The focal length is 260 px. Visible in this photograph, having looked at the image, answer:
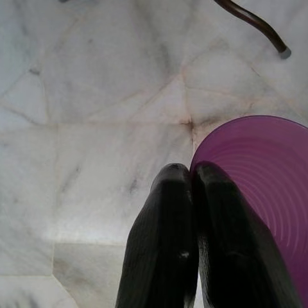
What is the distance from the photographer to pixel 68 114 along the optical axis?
0.752 metres

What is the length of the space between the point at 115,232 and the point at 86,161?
208 mm

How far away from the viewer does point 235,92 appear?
67.7 centimetres

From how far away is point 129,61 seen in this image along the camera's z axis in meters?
0.735

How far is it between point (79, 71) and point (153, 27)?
24.6 cm

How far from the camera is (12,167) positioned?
0.770m

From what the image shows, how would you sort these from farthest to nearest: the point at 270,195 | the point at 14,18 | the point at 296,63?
the point at 14,18, the point at 296,63, the point at 270,195

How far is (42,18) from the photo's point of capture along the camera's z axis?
829 mm

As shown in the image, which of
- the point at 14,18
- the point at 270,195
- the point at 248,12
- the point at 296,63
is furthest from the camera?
the point at 14,18

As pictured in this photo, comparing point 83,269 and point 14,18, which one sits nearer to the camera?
point 83,269

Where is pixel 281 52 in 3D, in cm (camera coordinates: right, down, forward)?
(31.9, -25.5, 63.6)

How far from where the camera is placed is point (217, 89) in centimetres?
68.5

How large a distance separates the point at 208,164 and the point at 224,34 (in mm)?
710

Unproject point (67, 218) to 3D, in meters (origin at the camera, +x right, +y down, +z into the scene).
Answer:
(-0.234, 0.178, 0.729)

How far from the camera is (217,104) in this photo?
682mm

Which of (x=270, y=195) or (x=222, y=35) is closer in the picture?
(x=270, y=195)

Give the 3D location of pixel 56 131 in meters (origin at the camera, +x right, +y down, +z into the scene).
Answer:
(-0.274, -0.062, 0.754)

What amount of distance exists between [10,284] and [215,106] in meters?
0.738

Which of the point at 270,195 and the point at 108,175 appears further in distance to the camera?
the point at 108,175

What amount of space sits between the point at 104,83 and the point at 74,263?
49.8 cm

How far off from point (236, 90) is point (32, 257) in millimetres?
714

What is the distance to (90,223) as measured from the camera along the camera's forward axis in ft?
2.353

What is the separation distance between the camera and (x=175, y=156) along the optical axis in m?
0.690
